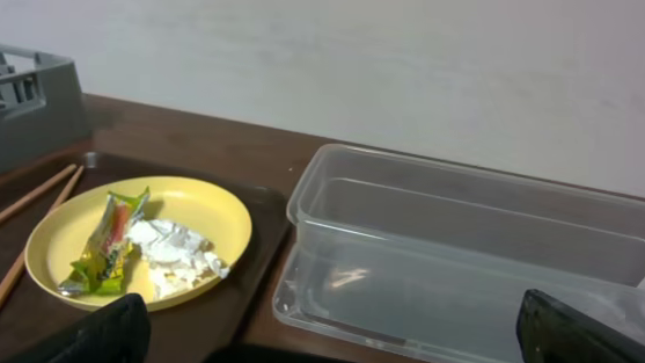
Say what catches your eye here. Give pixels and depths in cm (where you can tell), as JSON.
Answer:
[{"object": "clear tub", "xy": [479, 260]}, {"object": "yellow plate", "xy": [207, 208], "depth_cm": 40.8}]

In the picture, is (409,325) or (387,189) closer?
(409,325)

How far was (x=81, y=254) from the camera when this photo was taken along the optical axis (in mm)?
305

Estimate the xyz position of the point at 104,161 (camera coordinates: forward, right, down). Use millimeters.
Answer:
(467, -270, -24)

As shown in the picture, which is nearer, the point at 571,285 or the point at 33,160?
the point at 571,285

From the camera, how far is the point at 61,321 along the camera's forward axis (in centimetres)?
26.9

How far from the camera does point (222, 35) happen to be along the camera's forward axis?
0.588 meters

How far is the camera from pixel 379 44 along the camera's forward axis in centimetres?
54.5

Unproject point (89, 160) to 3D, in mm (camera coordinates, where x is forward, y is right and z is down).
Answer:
(463, -287, -26)

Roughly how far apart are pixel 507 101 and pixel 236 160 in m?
0.398

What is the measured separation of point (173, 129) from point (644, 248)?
604mm

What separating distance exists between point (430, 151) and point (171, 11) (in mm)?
462

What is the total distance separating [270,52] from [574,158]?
49.0cm

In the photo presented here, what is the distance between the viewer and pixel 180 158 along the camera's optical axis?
1.678 ft

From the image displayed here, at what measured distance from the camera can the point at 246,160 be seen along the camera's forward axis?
0.525 m

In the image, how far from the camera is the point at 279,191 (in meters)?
0.453

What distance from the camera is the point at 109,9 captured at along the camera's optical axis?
1.993ft

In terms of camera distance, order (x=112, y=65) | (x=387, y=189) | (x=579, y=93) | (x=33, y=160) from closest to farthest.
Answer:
(x=387, y=189), (x=33, y=160), (x=579, y=93), (x=112, y=65)
